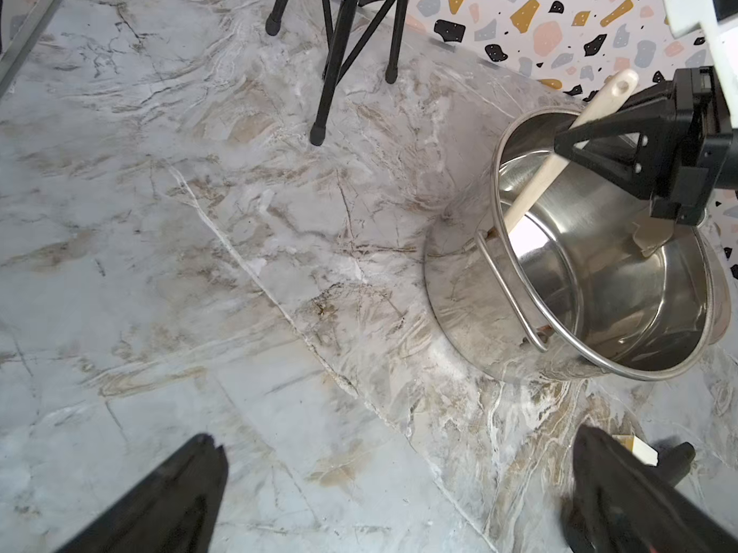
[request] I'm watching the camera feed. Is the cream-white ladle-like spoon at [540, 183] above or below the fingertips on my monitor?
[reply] above
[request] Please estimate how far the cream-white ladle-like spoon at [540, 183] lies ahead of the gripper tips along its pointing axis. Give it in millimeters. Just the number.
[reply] 252
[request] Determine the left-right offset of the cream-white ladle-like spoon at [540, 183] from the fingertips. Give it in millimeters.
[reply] 128 right
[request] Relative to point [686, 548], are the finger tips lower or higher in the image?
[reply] higher
